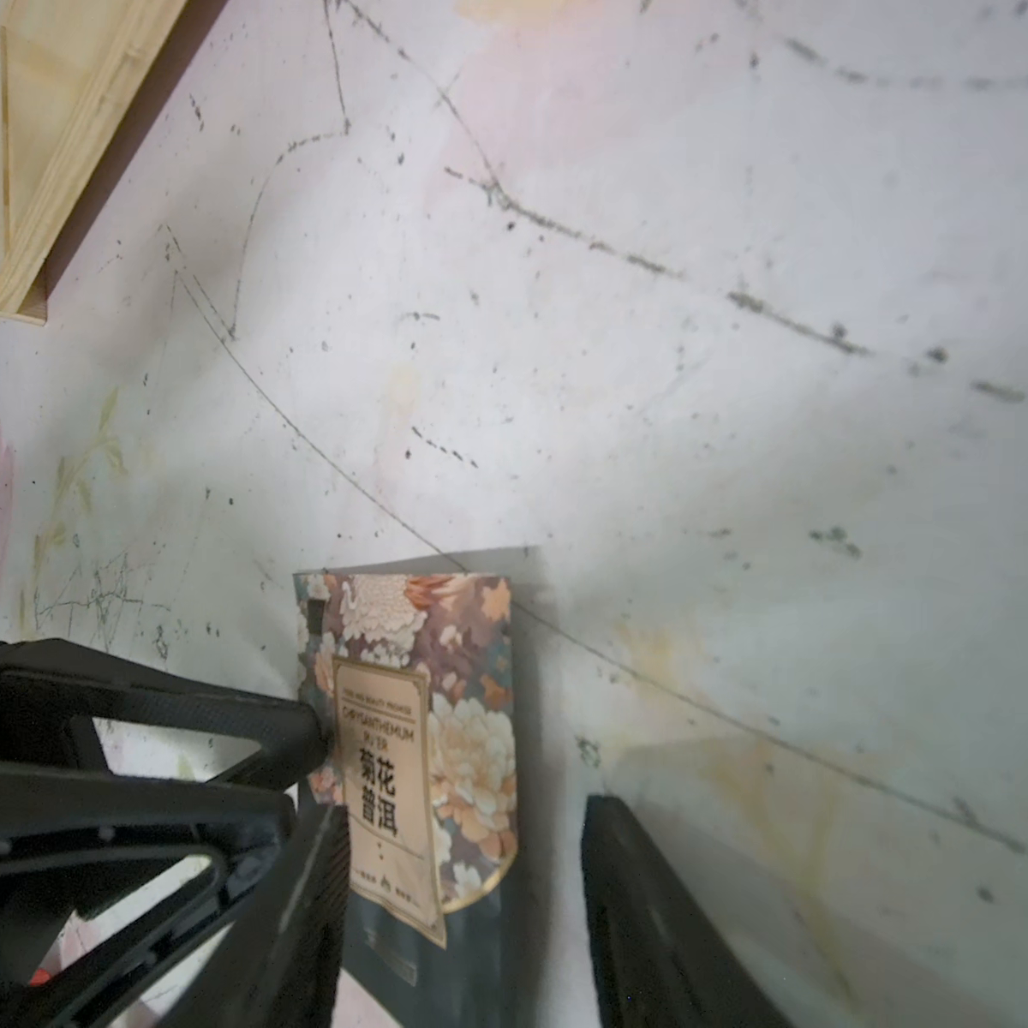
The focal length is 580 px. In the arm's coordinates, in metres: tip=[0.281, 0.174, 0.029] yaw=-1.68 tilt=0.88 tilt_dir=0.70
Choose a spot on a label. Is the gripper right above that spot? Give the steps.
Label: pixel (378, 694)
Going straight down, the gripper lands at: (509, 806)
Gap right in the picture ≈ -0.036 m
Gap up in the picture ≈ 0.014 m
Picture right, in the arm's axes = (cos(yaw), sin(yaw)) = (cos(-1.68), sin(-1.68)) = (-0.109, -0.994)
Picture up, in the arm's axes = (-sin(yaw), cos(yaw)) = (0.994, -0.109)
Move = gap right * picture right + gap up * picture up = -0.036 * (-0.109, -0.994) + 0.014 * (0.994, -0.109) = (0.018, 0.034) m
Target = tip + move = (0.281, 0.174) + (0.018, 0.034) = (0.299, 0.208) m
Length of the move = sqrt(0.018^2 + 0.034^2) = 0.038 m
Lined up (within 0.02 m)? 0.038 >= 0.02, so no
